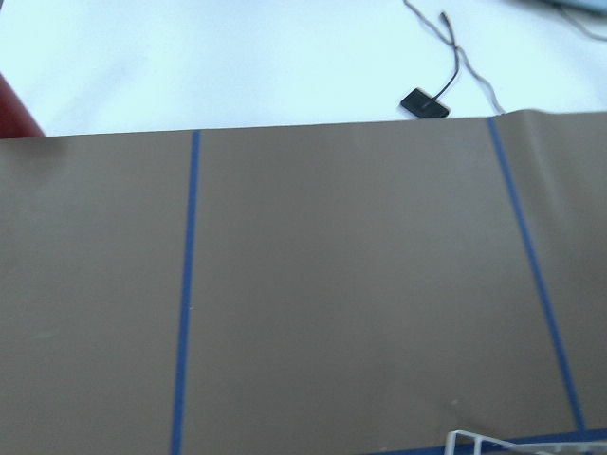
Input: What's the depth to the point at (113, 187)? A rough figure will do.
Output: roughly 543mm
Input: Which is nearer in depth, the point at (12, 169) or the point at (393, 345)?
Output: the point at (393, 345)
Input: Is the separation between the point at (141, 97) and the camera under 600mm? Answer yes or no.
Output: no
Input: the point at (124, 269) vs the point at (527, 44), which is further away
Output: the point at (527, 44)
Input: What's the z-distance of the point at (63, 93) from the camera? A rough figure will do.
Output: roughly 734mm
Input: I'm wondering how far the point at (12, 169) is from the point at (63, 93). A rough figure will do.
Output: roughly 243mm
